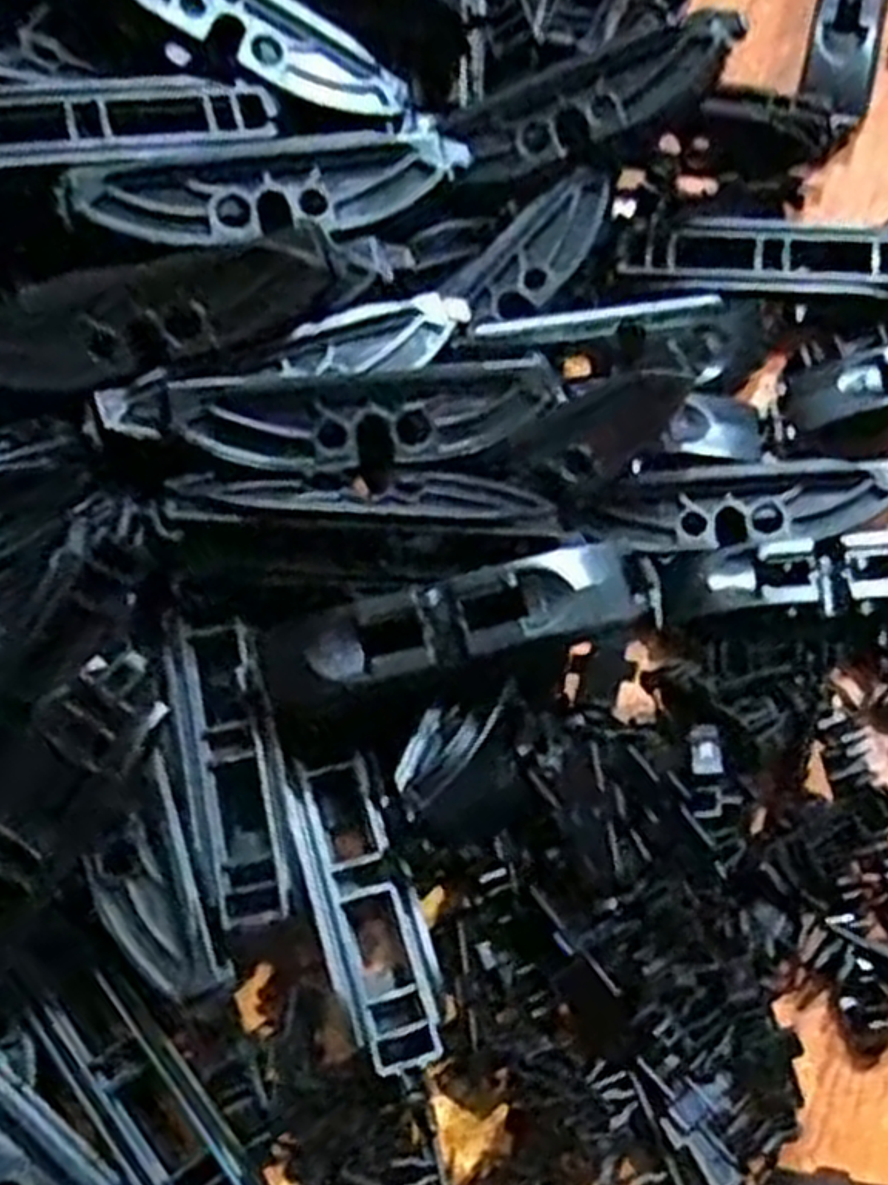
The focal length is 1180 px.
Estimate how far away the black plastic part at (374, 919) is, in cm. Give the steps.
Edges: (322, 767), (414, 1071)
Physical size ≈ 6.3 cm
Size in the image = √((414 - 322)² + (1071 - 767)²) = 318 px
Distance = focal length · physical size / size in the image = 1180 · 6.3 / 318 = 23.4 cm
